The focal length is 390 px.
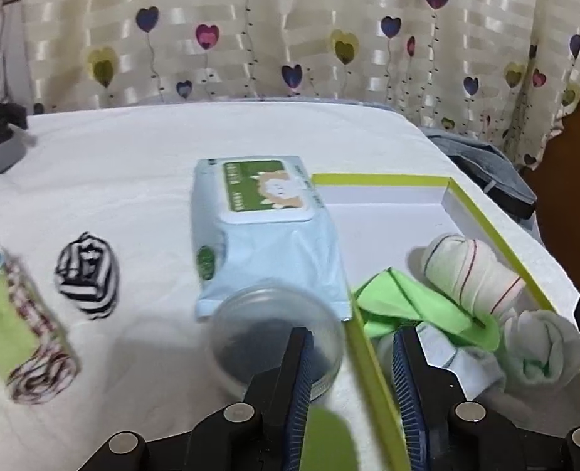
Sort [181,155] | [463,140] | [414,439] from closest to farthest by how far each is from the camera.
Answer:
[414,439], [181,155], [463,140]

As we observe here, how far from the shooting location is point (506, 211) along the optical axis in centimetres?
65.6

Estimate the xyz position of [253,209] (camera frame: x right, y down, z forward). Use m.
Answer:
(-0.023, -0.016, 0.240)

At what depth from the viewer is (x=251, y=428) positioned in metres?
0.074

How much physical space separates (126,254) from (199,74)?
1.622 feet

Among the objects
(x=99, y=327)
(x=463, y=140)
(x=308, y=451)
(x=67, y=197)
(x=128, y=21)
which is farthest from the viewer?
(x=463, y=140)

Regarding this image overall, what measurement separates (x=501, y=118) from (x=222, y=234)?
952mm

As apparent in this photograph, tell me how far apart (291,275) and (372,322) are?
64 mm

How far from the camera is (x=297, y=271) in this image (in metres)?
0.233

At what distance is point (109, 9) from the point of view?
522mm

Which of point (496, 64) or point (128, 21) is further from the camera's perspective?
point (496, 64)

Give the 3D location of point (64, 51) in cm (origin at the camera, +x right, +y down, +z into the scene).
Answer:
(-38.9, -29.9, 51.4)

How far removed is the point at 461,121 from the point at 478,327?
2.550 feet

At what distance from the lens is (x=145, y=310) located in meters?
0.259

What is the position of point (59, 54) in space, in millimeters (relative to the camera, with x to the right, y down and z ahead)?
(-394, -291, 507)

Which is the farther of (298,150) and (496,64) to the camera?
(496,64)

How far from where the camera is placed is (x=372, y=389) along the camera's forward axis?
20.8 centimetres

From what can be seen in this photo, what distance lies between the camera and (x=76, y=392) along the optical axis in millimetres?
203

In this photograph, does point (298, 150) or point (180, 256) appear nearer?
point (180, 256)

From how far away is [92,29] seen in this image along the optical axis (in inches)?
20.97

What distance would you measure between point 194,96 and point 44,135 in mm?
323

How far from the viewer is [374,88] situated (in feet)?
2.542

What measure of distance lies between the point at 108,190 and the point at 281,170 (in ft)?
0.633
